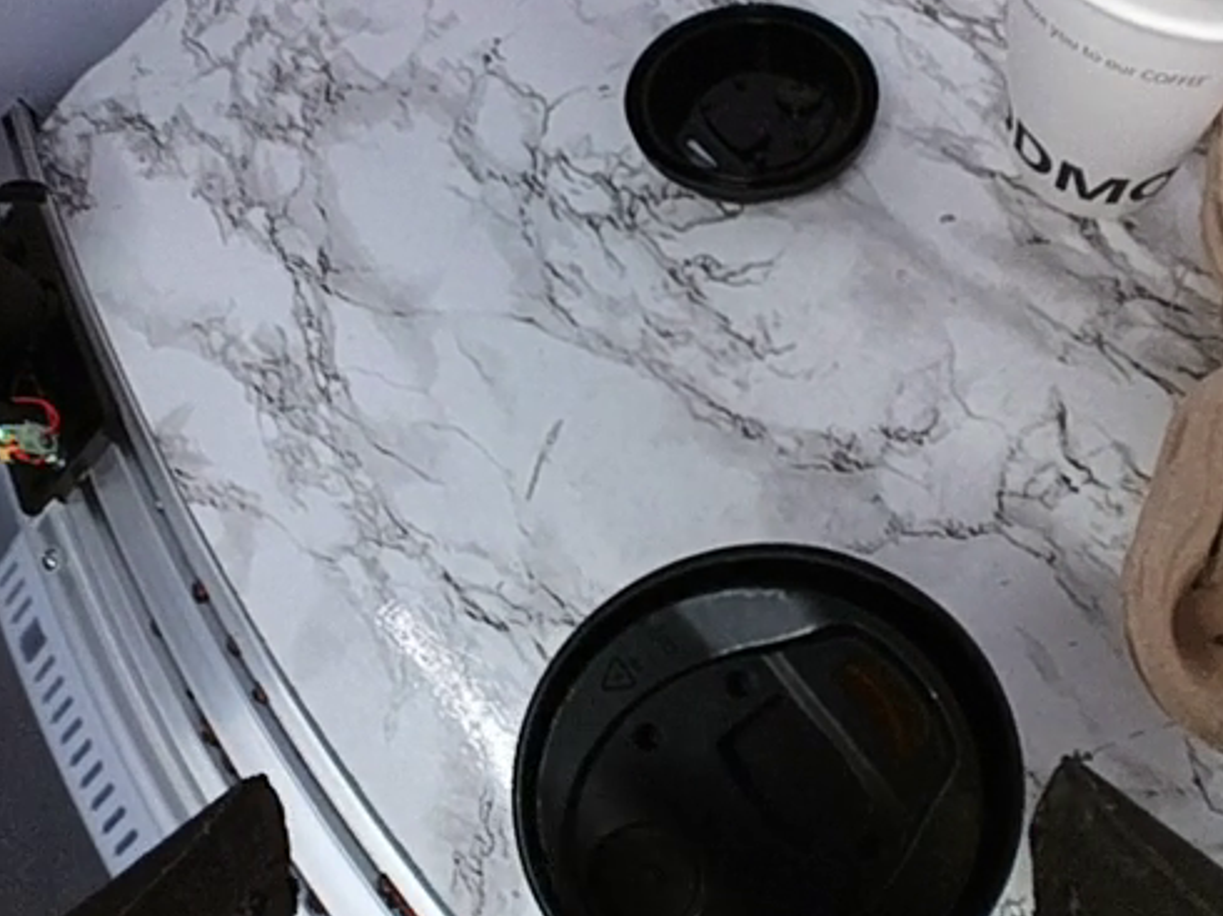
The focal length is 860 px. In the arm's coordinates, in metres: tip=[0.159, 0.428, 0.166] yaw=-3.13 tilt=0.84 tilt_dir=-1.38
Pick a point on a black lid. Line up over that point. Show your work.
Black lid: at (769, 777)
Going straight down, the gripper lands at: (705, 811)
Offset right in the image: about 0.010 m
Offset up in the image: about 0.006 m
Image right, in the arm's axes = (cos(yaw), sin(yaw)) = (cos(-3.13), sin(-3.13)) = (-1.000, -0.012)
Image up, in the arm's axes = (-sin(yaw), cos(yaw)) = (0.012, -1.000)
Move = offset right * image right + offset up * image up = 0.010 * (-1.000, -0.012) + 0.006 * (0.012, -1.000) = (-0.010, -0.006) m
New position = tip + move = (0.159, 0.428) + (-0.010, -0.006) = (0.149, 0.422) m
Length of the move = sqrt((-0.010)^2 + (-0.006)^2) = 0.012 m
Lined up before the move (within 0.02 m)? 0.012 < 0.02, so yes
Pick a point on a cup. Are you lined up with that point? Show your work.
Cup: at (1114, 83)
Going straight down, the gripper lands at: (705, 811)
Offset right in the image: about 0.112 m
Offset up in the image: about 0.164 m
Image right, in the arm's axes = (cos(yaw), sin(yaw)) = (cos(-3.13), sin(-3.13)) = (-1.000, -0.012)
Image up, in the arm's axes = (-sin(yaw), cos(yaw)) = (0.012, -1.000)
Move = offset right * image right + offset up * image up = 0.112 * (-1.000, -0.012) + 0.164 * (0.012, -1.000) = (-0.110, -0.165) m
New position = tip + move = (0.159, 0.428) + (-0.110, -0.165) = (0.049, 0.263) m
Length of the move = sqrt((-0.110)^2 + (-0.165)^2) = 0.198 m
Lined up (within 0.02 m)? 0.198 >= 0.02, so no
